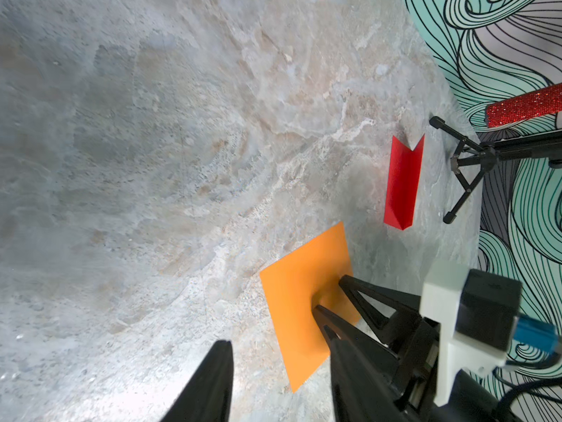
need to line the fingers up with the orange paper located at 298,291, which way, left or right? Right.
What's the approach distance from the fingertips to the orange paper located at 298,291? Approx. 4.4 in.
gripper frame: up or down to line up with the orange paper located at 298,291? Down.
